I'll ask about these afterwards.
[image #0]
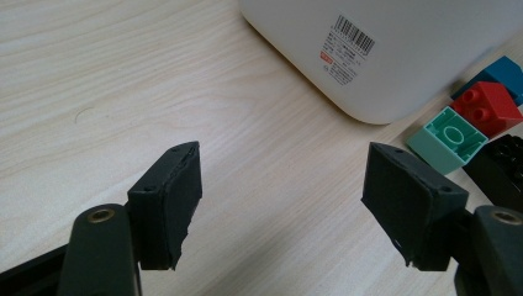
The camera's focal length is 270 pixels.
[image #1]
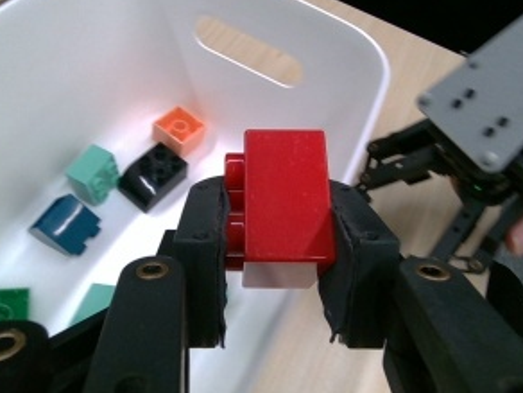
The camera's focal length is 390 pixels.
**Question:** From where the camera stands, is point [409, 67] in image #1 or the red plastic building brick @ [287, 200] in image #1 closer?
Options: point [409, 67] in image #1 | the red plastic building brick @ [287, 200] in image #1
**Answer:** the red plastic building brick @ [287, 200] in image #1

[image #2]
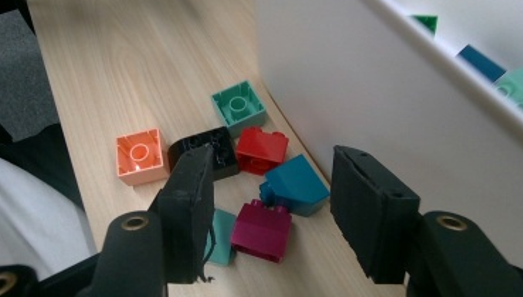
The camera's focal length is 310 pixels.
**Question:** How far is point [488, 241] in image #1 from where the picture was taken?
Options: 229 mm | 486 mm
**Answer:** 229 mm

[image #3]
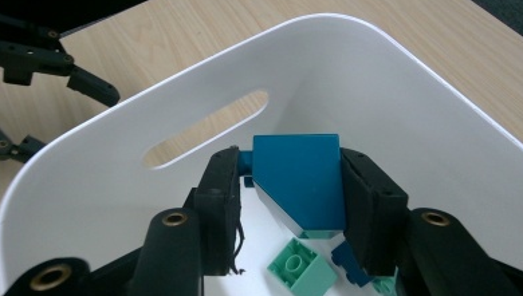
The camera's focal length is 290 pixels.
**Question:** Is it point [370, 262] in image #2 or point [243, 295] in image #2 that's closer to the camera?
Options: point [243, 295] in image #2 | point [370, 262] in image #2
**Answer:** point [370, 262] in image #2

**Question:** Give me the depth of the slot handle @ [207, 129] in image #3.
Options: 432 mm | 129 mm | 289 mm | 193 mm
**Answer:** 289 mm

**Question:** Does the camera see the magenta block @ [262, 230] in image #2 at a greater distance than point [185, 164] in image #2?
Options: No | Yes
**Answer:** Yes

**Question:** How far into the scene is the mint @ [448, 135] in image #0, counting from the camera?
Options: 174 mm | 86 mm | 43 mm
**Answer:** 174 mm

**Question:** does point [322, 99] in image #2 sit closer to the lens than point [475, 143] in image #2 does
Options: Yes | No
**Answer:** No

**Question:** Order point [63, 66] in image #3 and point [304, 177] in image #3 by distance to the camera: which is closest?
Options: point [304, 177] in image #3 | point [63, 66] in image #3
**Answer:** point [304, 177] in image #3

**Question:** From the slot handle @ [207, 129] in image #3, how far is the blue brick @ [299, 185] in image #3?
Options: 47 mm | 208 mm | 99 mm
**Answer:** 208 mm

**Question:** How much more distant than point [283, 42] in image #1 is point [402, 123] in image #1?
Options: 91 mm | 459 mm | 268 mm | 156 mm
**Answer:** 156 mm

